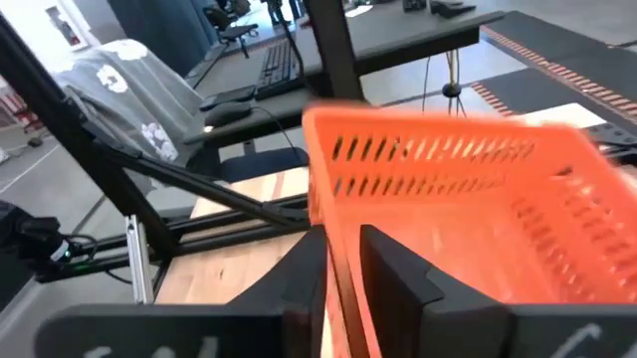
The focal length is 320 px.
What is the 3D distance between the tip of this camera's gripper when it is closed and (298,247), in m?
0.029

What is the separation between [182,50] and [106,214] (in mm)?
2509

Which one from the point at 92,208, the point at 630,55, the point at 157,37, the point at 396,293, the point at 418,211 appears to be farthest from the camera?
the point at 157,37

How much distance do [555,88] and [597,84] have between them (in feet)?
0.707

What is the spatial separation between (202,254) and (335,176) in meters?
0.429

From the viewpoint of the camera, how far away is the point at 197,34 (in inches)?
165.79

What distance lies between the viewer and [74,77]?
862 mm

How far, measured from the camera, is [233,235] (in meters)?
0.539

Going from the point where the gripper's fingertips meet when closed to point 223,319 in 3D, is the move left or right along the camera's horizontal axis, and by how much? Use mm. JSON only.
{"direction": "left", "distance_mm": 21}

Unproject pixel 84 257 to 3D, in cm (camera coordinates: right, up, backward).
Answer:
(-45.5, -14.7, -62.2)

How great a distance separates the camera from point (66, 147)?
16.56 inches

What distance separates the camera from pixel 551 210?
20.9cm

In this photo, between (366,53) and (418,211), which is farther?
(366,53)

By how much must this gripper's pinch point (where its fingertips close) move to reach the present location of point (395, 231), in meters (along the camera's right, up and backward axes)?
(0.038, -0.012, -0.090)

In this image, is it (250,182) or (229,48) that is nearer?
(250,182)

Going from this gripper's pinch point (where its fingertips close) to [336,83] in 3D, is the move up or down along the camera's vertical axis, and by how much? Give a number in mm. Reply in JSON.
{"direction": "up", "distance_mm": 137}

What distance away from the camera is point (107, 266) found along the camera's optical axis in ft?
1.944

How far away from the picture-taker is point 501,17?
0.659 meters

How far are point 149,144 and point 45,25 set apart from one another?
13.453ft

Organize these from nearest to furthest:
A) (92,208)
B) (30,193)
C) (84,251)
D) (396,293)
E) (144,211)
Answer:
(396,293) < (144,211) < (84,251) < (92,208) < (30,193)

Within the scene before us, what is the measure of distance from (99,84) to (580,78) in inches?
105.28

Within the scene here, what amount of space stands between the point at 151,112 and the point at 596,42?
307.1 centimetres

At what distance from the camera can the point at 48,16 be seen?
3.722 meters

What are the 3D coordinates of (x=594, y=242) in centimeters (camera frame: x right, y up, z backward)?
(16.4, -3.6, -18.8)

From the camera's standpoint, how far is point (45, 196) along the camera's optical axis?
311.9 cm

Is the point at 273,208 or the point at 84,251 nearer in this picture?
the point at 273,208

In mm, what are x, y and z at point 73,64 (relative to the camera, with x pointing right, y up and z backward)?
(-689, 332, -900)
